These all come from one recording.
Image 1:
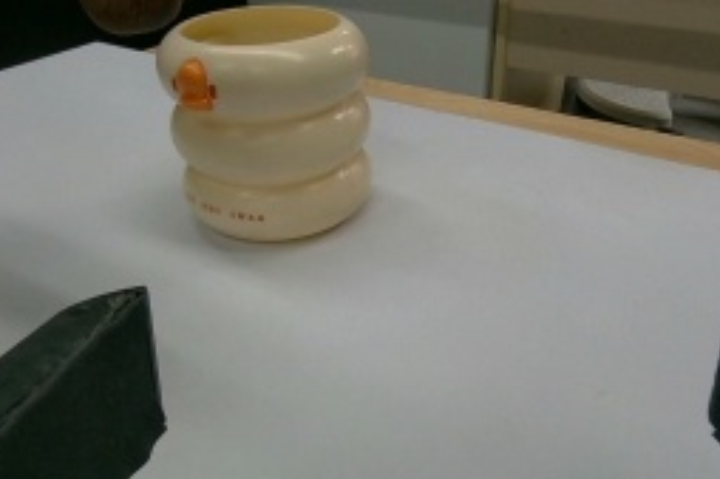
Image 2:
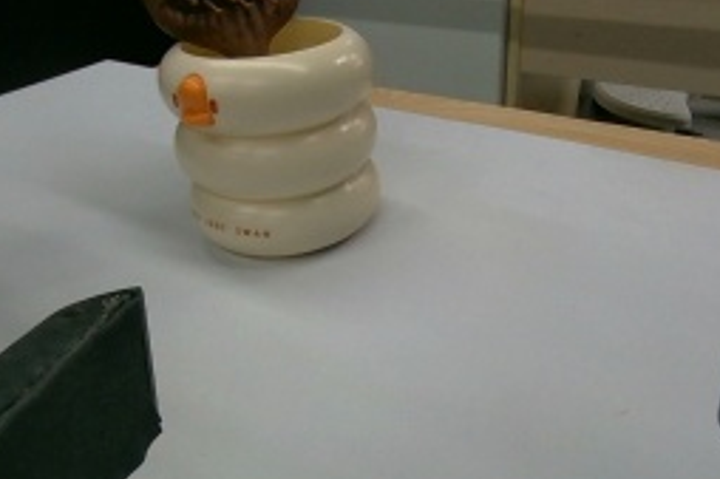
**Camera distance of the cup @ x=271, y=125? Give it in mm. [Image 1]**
roughly 285 millimeters

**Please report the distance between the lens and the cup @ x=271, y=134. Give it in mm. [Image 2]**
roughly 274 millimeters

